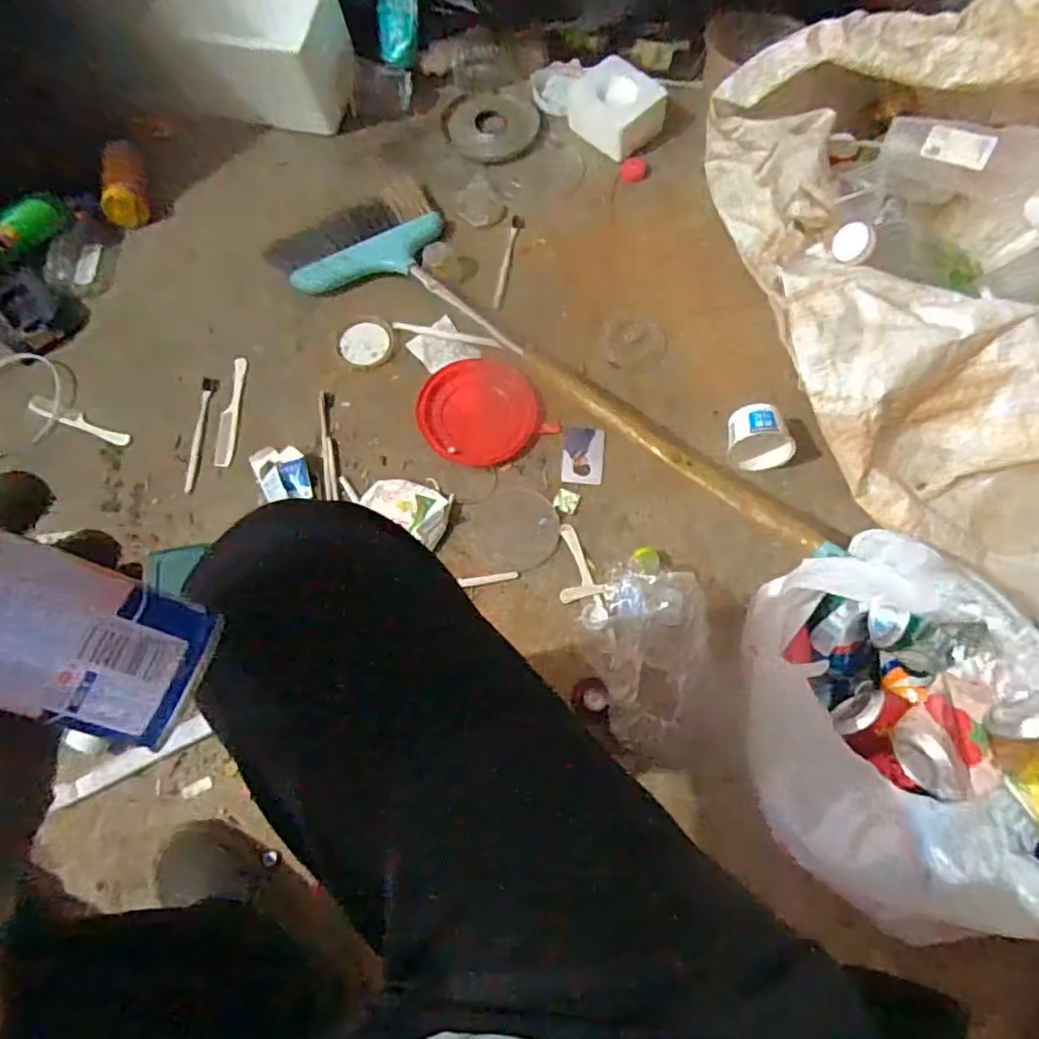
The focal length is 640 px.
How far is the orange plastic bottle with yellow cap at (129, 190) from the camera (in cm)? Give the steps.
Endpoints: (117, 140), (128, 230)
Actual size ≈ 12.6 cm
Size in pixels = √((128 − 117)² + (230 − 140)²) = 91 px
Distance from the camera = focal length × actual size ÷ size in pixels = 640 × 12.6 ÷ 91 = 88.6 cm
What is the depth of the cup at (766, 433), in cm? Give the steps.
Endpoints: (762, 402), (762, 471)
Actual size ≈ 8.8 cm
Size in pixels = 471 − 402 = 69 px
Distance from the camera = focal length × actual size ÷ size in pixels = 640 × 8.8 ÷ 69 = 81.6 cm
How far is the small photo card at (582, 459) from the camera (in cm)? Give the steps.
Endpoints: (583, 427), (583, 485)
Actual size ≈ 7.7 cm
Size in pixels = 485 − 427 = 58 px
Distance from the camera = focal length × actual size ÷ size in pixels = 640 × 7.7 ÷ 58 = 85.0 cm
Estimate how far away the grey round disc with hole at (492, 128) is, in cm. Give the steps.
Endpoints: (443, 124), (542, 124)
Actual size ≈ 14.9 cm
Size in pixels = 542 − 443 = 99 px
Distance from the camera = focal length × actual size ÷ size in pixels = 640 × 14.9 ÷ 99 = 96.3 cm
